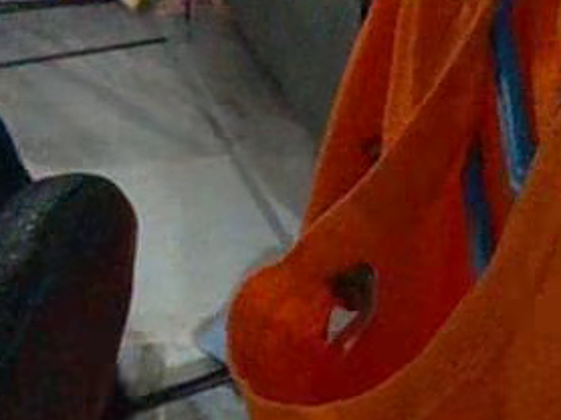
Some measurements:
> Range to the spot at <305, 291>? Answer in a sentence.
The z-distance from the camera to the spot at <305, 291> is 337 millimeters.
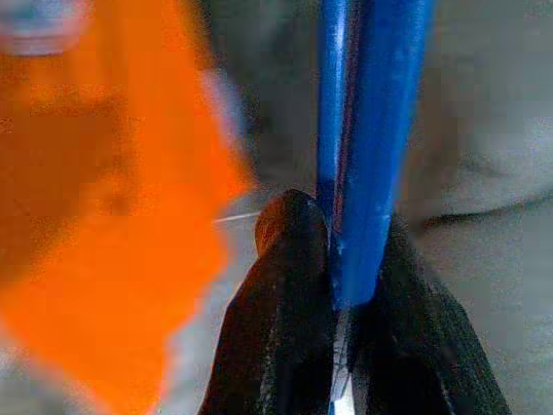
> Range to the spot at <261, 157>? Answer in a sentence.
The z-distance from the camera to the spot at <261, 157> is 964 millimeters.
